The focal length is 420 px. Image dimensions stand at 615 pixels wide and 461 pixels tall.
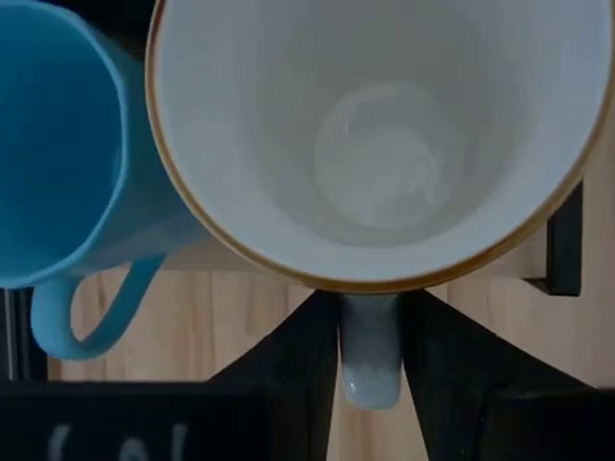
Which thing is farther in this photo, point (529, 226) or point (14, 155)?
point (14, 155)

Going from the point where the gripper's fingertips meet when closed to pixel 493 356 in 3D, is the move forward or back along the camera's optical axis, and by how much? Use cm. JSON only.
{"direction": "back", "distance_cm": 4.3}

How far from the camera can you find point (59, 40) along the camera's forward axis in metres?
0.137

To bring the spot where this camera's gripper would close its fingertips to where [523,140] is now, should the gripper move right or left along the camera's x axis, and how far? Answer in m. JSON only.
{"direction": "right", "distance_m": 0.027}

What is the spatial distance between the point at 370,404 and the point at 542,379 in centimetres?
5.5

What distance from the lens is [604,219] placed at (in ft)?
0.983

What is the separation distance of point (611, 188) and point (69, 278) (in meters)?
0.350

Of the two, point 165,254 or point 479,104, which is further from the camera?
point 165,254

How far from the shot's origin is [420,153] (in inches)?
4.22

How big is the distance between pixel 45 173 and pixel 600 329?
0.369 metres

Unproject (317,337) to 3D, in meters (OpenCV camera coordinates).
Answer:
(0.002, 0.019, 0.075)

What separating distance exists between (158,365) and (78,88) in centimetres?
29.6

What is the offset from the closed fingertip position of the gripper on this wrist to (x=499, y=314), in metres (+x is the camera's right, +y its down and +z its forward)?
(0.135, 0.047, 0.211)

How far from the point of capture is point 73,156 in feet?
0.615

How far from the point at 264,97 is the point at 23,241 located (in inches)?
4.47

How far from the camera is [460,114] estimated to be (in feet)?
0.331

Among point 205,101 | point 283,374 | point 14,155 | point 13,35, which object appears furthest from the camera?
point 14,155

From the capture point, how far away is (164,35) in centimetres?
8.5

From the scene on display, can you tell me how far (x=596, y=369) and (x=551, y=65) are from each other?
31.8 cm

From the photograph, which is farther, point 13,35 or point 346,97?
point 13,35

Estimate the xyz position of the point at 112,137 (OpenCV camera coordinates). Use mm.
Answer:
(-89, -42, 196)

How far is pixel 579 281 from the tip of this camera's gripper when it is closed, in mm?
94

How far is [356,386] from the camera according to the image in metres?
0.104

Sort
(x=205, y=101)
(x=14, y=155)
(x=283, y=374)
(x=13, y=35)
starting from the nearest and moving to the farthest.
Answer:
1. (x=283, y=374)
2. (x=205, y=101)
3. (x=13, y=35)
4. (x=14, y=155)

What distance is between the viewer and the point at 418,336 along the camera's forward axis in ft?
0.282

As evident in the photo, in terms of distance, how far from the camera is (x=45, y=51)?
141mm

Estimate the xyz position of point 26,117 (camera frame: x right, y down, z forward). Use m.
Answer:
(-0.104, -0.042, 0.161)
